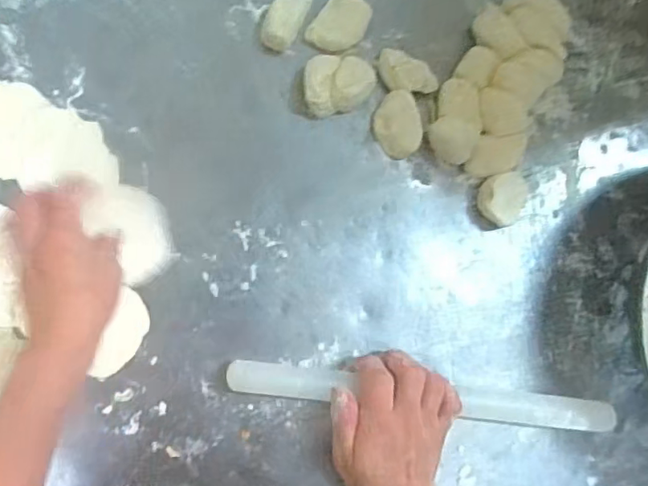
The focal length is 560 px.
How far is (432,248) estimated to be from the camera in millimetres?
508

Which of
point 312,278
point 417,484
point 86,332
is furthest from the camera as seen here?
point 312,278

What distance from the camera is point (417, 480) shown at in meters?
0.443

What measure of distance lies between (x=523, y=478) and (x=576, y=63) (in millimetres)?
366

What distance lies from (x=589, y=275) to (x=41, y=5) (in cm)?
52.5

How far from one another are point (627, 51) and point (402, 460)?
401 millimetres

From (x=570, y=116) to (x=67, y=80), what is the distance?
0.432m

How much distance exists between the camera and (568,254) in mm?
528

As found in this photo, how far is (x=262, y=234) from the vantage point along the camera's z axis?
0.479 m

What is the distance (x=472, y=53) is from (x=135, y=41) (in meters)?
0.285

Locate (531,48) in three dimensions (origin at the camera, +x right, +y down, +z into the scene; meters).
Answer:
(0.166, -0.158, 0.486)

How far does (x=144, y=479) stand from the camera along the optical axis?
0.454m

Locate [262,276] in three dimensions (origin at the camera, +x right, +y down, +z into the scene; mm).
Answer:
(-54, 29, 479)

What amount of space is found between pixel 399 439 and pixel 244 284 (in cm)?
17.3

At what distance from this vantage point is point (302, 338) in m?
0.483

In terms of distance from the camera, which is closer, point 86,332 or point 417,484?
point 86,332

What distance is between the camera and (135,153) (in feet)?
1.506

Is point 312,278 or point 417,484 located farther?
point 312,278

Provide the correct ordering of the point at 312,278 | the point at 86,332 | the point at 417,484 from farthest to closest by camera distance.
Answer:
the point at 312,278 → the point at 417,484 → the point at 86,332

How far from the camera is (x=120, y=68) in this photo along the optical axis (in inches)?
17.97

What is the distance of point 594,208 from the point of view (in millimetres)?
528

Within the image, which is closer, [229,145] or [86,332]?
[86,332]

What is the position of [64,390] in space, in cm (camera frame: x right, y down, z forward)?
(-16.6, 9.4, 33.9)
